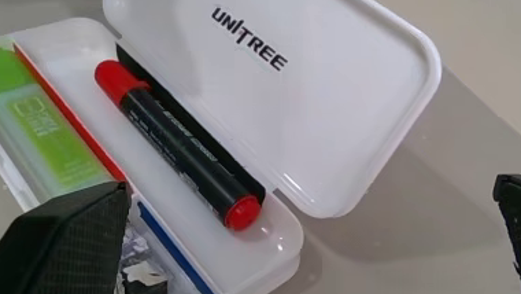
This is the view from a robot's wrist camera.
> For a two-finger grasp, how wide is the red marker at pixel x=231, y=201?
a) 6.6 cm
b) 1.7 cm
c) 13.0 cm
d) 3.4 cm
b
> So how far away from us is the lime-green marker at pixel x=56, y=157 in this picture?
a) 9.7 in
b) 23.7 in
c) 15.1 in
a
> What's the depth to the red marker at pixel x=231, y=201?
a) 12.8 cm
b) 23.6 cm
b
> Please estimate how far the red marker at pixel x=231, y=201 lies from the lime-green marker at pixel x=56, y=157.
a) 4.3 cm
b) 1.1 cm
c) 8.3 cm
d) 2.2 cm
c
